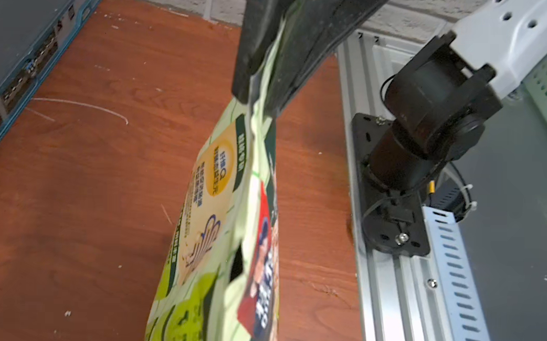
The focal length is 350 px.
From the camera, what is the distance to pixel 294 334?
0.31 metres

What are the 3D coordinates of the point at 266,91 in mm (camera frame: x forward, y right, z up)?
(126, -3, 25)

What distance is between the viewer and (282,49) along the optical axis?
0.414ft

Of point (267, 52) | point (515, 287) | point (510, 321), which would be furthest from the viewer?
point (515, 287)

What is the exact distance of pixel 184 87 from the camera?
47.3cm

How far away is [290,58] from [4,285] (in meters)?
0.29

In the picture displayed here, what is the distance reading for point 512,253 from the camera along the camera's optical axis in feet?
1.50

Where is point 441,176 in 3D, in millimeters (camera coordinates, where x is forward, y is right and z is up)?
(501, 210, -12)

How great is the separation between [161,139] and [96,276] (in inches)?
6.84

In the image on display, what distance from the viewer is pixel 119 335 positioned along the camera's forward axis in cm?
26.1

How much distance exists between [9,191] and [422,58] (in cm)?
41.1

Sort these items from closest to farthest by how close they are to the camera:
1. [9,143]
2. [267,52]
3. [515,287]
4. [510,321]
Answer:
[267,52], [9,143], [510,321], [515,287]

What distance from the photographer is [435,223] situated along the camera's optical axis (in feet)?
1.47

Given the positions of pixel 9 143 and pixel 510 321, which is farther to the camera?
pixel 510 321

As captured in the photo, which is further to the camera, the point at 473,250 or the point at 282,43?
the point at 473,250

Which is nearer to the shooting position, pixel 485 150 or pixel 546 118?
pixel 485 150

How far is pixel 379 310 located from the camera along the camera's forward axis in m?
0.35

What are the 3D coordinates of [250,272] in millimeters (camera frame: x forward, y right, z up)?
(88, -6, -25)

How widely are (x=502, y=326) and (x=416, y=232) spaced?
0.386ft

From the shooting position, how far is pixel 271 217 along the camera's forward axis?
10.7 centimetres

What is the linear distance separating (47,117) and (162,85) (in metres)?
0.15

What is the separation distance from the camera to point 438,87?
14.25 inches

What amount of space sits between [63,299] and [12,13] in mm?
332
